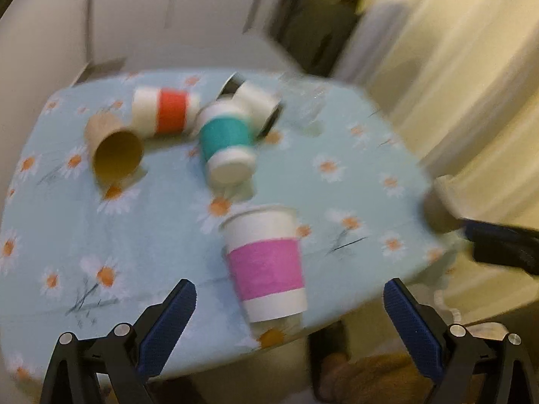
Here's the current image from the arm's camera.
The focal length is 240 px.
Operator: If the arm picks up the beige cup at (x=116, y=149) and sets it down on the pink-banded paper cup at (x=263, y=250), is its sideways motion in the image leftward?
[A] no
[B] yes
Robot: A
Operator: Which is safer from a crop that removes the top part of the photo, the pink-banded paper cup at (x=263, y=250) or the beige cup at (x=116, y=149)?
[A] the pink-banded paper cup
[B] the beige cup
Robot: A
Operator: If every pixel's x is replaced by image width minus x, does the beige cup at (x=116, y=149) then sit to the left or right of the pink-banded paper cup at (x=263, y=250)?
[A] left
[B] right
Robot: B
